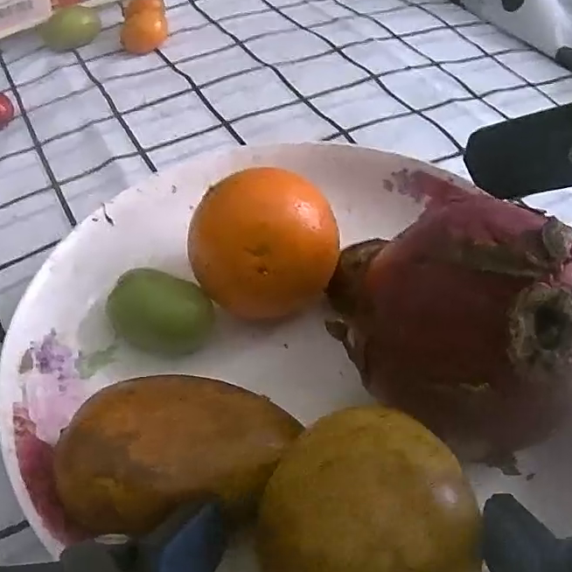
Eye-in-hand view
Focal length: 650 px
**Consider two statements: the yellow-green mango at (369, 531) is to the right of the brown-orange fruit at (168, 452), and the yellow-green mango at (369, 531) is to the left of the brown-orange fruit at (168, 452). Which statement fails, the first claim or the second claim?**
the second claim

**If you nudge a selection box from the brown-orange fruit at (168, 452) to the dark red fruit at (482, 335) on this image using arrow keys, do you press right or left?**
right

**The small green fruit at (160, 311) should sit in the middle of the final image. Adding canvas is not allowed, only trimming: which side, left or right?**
right

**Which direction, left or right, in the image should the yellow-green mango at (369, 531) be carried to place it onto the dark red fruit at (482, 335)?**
right

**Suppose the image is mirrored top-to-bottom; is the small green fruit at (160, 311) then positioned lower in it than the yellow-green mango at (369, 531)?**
yes

